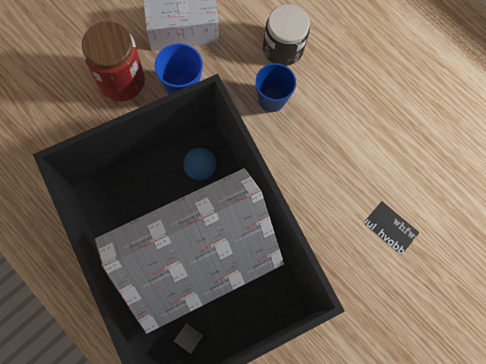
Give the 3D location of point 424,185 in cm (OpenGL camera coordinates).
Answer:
(32.9, -0.6, -97.8)

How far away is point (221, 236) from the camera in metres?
0.712

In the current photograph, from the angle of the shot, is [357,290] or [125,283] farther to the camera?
[357,290]

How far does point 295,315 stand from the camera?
0.906 meters

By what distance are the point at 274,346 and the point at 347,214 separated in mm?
314

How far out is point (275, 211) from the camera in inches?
33.27

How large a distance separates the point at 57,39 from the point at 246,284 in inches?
22.86

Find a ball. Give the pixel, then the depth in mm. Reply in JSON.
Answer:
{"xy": [200, 164], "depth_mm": 912}

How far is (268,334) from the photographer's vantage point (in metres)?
0.896

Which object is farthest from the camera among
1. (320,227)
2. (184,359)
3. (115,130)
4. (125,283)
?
(320,227)

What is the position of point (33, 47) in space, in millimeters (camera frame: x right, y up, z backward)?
(-394, 254, -1021)

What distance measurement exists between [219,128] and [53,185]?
0.326 m

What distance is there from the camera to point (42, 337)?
5.201ft

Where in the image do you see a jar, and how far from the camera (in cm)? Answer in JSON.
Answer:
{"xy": [113, 61], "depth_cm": 86.6}

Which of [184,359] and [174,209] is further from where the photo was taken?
[184,359]

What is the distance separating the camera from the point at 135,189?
952 mm

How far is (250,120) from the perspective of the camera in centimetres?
99.9

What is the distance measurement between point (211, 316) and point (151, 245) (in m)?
0.275

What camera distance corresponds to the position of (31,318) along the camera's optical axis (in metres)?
1.598
